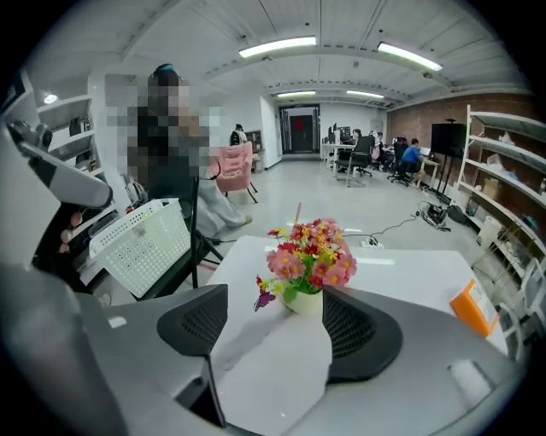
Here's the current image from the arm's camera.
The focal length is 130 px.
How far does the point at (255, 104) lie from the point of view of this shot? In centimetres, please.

309.2 cm from the camera.

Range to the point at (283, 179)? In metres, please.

The depth is 2.829 m.

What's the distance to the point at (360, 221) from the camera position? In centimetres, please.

Approximately 124.7 cm.

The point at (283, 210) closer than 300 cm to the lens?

yes

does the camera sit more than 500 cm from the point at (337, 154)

no

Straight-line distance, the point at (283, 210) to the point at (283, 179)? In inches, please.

Around 57.3 in.

